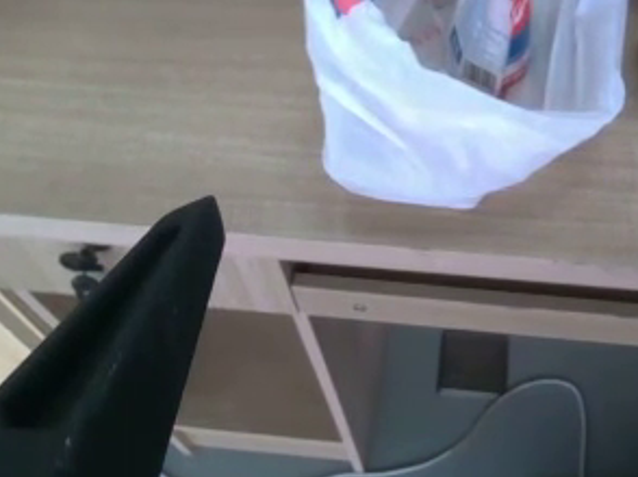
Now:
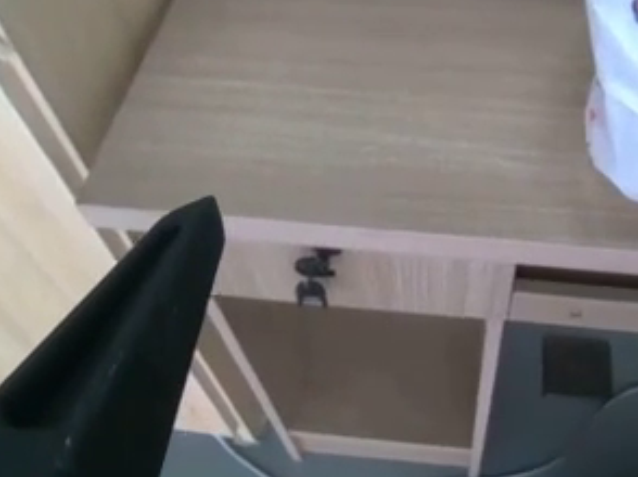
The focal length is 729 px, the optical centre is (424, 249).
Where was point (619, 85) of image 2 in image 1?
[328, 81]
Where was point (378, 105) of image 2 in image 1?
[150, 102]
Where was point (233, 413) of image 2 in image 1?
hidden
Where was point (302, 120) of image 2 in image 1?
[72, 117]
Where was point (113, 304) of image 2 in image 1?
on the gripper
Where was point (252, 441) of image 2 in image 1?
hidden
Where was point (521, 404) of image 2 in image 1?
[414, 398]
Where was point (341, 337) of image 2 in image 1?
[229, 331]
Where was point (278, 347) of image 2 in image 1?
hidden
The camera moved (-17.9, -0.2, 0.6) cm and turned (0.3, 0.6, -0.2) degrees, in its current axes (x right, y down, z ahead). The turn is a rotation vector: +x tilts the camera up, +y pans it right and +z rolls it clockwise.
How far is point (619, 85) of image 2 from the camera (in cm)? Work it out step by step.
Same point in image 1: (328, 81)
Lens distortion: small
With the camera's turn undone = (328, 81) rotated by (-0.3, -0.6, 0.2) degrees = (321, 84)
Parallax in x = 321 − 619 = -298 px
Pixels from centre = 321 − 424 = -103 px
Depth = (focal length × move right − pixels from centre × move ahead) ÷ parallax = (729 × (-17.9) − (-103) × 0.6) ÷ (-298) = (-13049.1 − (-61.8)) ÷ (-298) = -12987.3 ÷ (-298) = 43.6 cm
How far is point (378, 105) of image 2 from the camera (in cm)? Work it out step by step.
Same point in image 1: (150, 102)
Lens distortion: small
With the camera's turn undone = (150, 102) rotated by (-0.3, -0.6, 0.2) degrees = (142, 104)
Parallax in x = 142 − 378 = -236 px
Pixels from centre = 142 − 424 = -282 px
Depth = (focal length × move right − pixels from centre × move ahead) ÷ parallax = (729 × (-17.9) − (-282) × 0.6) ÷ (-236) = (-13049.1 − (-169.2)) ÷ (-236) = -12879.9 ÷ (-236) = 54.6 cm
